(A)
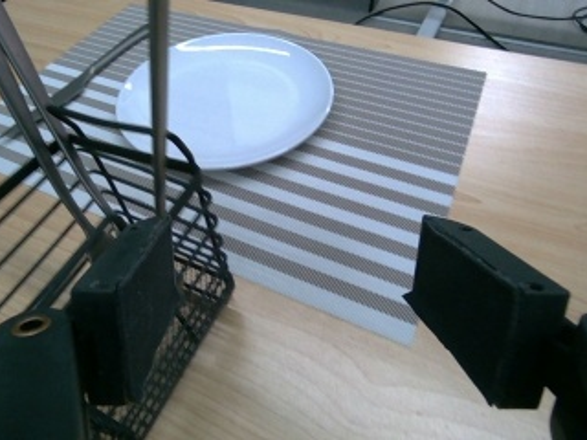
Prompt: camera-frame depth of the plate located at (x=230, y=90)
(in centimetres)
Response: 38.9 cm.

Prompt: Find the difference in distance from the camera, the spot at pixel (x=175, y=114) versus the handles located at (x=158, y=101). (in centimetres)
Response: 24.1 cm.

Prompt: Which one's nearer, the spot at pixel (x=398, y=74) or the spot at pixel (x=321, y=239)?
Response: The spot at pixel (x=321, y=239).

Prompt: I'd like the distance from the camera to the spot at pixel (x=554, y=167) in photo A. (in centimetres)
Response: 33.1 cm.

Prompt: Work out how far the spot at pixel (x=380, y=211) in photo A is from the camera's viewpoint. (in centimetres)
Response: 30.5 cm.

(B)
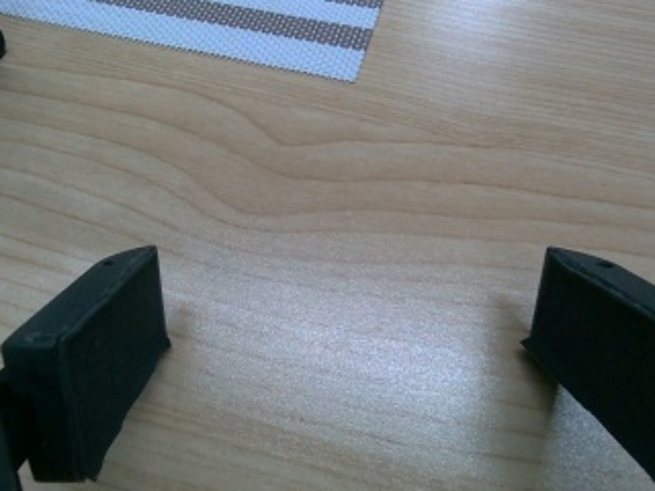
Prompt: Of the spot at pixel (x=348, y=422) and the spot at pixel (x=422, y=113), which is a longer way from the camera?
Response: The spot at pixel (x=422, y=113).

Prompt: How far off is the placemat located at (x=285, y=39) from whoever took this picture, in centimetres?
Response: 14.6 cm.

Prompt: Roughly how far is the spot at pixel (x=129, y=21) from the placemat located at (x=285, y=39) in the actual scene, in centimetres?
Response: 5.5 cm.

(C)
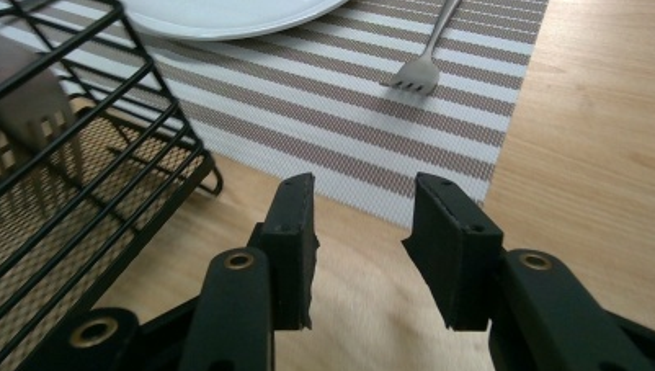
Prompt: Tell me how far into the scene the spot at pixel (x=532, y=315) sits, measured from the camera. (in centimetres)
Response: 5.5 cm.

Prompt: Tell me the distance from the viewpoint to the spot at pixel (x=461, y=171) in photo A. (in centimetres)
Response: 32.9 cm.

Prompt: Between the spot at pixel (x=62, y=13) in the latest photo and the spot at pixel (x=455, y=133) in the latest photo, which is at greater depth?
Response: The spot at pixel (x=62, y=13) in the latest photo.

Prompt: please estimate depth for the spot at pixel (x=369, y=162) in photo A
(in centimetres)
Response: 33.6 cm.

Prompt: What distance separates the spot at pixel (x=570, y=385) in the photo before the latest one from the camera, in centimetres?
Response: 8.0 cm.

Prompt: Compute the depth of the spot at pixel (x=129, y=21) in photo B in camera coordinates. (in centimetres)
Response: 14.9 cm.

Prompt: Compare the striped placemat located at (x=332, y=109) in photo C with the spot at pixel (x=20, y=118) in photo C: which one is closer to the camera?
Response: The spot at pixel (x=20, y=118) in photo C.

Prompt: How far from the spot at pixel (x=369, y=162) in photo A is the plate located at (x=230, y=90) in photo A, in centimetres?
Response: 15.7 cm.

